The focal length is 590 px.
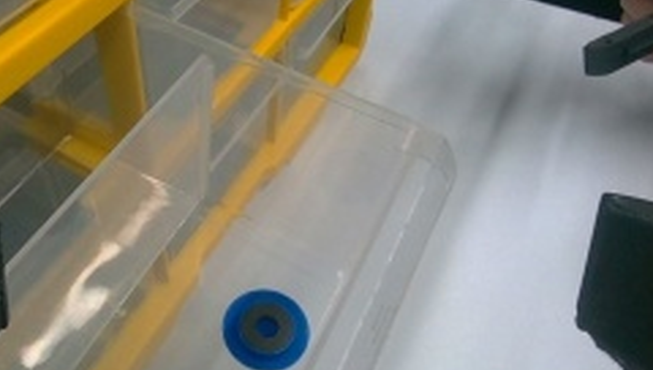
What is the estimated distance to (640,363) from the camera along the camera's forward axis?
0.283ft

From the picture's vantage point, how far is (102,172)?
0.469ft

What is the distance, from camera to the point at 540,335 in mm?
357

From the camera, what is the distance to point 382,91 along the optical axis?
471 mm

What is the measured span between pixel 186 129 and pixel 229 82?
19mm

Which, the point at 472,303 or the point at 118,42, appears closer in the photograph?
the point at 118,42

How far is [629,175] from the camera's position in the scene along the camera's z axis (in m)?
0.45

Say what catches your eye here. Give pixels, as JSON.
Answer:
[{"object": "drawer", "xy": [371, 243]}]

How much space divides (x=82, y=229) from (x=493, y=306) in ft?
0.91

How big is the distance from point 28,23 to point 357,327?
0.366 feet

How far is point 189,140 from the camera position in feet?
0.60

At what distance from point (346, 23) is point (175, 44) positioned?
11.31 inches

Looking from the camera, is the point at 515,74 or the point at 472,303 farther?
the point at 515,74

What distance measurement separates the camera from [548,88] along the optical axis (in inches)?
19.42

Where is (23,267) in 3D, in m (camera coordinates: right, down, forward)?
(-0.069, 0.019, 0.126)

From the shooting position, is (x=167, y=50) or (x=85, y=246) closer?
(x=85, y=246)

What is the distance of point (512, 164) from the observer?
1.437ft

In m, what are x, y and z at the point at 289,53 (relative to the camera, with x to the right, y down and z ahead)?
(-0.021, -0.073, 0.325)
